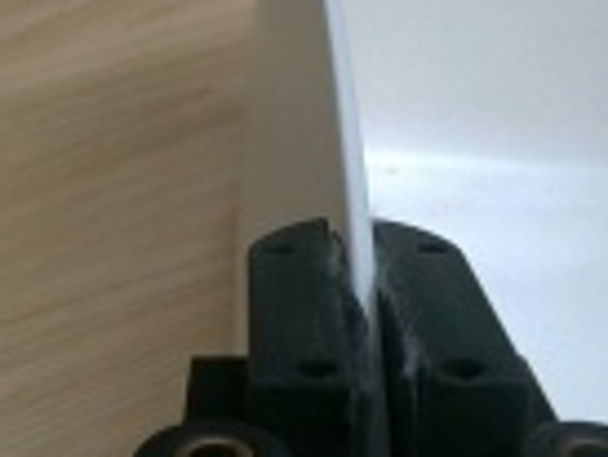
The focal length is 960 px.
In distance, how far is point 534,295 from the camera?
0.279m

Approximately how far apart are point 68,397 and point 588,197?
0.170m

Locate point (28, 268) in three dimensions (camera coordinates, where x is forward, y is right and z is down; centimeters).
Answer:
(27.5, -8.0, 1.2)

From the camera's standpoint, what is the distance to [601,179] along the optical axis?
311mm

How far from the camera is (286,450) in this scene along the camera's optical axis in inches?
2.86

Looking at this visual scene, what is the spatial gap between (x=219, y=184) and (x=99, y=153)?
0.041m

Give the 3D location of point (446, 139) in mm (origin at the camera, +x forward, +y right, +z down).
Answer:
(306, 44, -28)

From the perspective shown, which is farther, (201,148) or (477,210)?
(201,148)

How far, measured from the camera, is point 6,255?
27.8 centimetres

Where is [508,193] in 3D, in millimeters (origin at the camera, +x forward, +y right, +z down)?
(303, 63, -11)

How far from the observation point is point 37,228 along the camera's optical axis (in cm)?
28.7

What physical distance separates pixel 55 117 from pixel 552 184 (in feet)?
0.541

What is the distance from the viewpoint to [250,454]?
0.072 metres

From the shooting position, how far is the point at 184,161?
1.041 ft

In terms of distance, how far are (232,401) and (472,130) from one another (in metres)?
0.233

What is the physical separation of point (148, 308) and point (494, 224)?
0.351ft

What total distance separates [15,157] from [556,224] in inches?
6.76

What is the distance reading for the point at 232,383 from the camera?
0.283 ft

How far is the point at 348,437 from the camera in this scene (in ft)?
0.253
